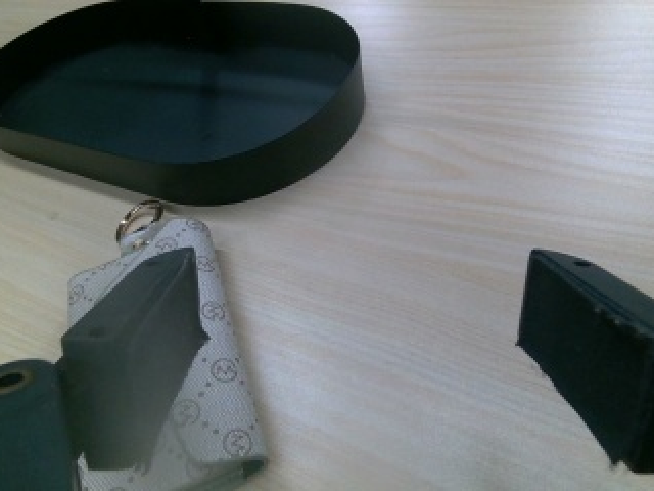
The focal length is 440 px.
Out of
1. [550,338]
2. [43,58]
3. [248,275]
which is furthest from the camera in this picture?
[43,58]

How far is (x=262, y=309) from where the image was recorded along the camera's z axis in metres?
0.18

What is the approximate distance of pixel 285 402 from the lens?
0.517 ft

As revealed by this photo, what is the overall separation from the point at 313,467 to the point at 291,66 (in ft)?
0.79

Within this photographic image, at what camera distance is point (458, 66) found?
0.27 m

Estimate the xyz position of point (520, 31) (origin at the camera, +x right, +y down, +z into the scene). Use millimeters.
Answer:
(119, -132, 275)

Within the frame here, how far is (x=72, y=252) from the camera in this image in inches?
8.83

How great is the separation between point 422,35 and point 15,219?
274 millimetres

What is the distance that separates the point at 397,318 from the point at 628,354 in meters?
0.11

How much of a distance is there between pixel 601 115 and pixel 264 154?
0.17 m

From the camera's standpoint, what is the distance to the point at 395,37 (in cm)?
29.7

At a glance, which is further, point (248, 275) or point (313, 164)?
point (313, 164)

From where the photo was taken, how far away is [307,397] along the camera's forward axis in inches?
6.19

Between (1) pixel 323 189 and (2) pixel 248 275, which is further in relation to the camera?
(1) pixel 323 189

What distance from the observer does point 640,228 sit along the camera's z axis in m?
0.18

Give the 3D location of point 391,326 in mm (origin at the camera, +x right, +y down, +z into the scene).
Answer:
(24, 31, 169)

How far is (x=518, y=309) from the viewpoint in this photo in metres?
0.16

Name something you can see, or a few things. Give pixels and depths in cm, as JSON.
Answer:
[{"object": "grey pouch", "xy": [221, 395], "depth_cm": 13.8}]
